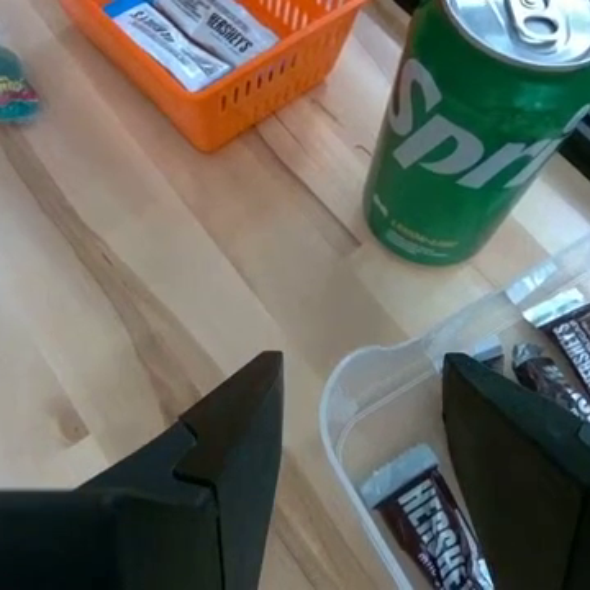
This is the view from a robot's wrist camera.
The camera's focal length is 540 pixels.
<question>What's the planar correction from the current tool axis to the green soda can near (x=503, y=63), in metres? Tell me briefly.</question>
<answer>You'd move 0.039 metres right and 0.064 metres up.</answer>
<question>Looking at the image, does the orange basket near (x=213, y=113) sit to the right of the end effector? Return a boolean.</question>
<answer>False</answer>
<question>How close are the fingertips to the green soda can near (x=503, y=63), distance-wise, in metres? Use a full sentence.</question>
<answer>The straight-line distance between the gripper tips and the green soda can is 0.100 metres.</answer>
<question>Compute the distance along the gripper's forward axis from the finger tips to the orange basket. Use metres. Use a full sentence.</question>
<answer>The approach depth from the fingertips to the orange basket is about 0.152 metres.</answer>
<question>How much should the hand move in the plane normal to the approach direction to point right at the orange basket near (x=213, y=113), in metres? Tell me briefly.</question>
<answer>The gripper should go 0.060 metres left and 0.047 metres up.</answer>
